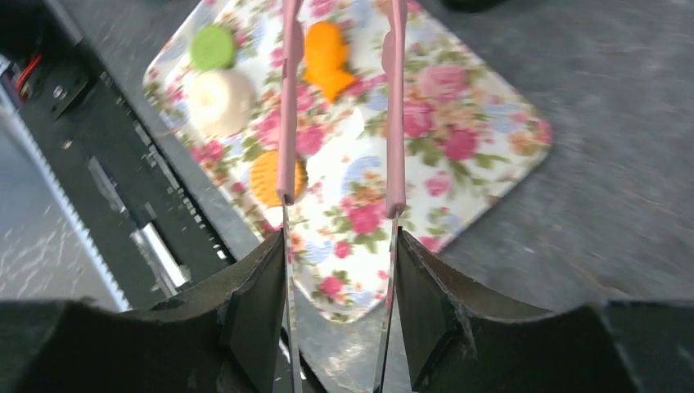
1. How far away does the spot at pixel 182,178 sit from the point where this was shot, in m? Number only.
0.333
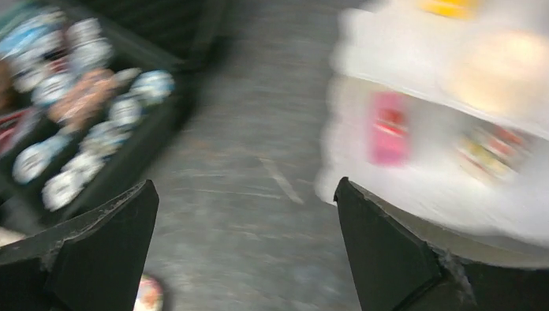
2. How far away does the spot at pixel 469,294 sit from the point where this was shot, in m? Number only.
0.065
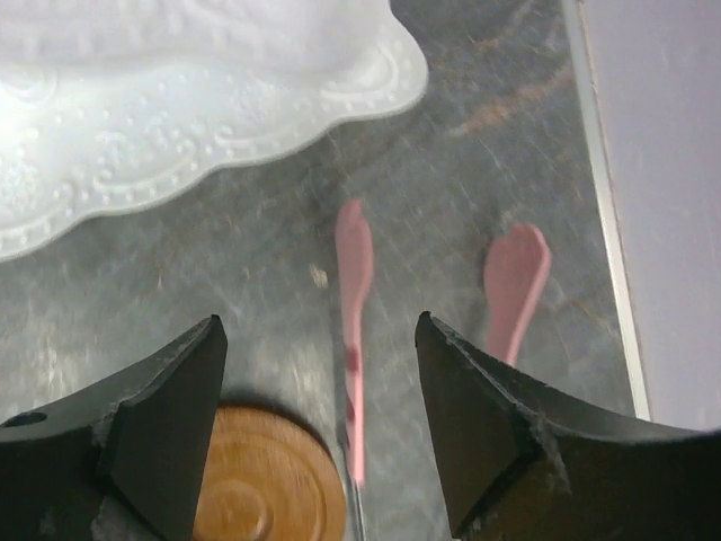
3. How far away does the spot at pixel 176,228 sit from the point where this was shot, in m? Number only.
0.211
